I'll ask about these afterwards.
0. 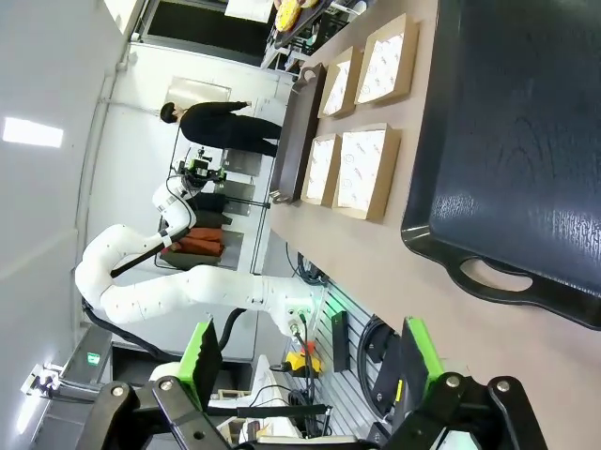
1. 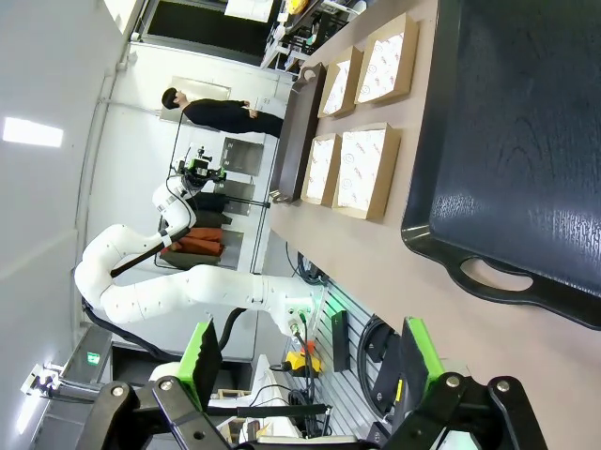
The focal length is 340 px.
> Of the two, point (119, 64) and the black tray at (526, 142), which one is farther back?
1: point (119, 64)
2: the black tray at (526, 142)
1
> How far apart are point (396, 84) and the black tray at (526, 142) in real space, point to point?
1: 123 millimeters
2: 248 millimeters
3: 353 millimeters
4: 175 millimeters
2
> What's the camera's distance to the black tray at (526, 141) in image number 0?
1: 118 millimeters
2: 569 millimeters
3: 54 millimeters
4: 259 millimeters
4
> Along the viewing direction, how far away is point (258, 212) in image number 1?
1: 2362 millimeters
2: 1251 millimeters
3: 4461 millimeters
3
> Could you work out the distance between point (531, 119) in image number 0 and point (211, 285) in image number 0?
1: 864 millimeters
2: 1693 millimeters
1
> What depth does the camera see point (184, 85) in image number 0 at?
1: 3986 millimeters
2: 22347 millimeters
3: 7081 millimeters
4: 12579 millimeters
1
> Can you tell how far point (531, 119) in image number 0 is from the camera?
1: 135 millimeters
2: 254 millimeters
2
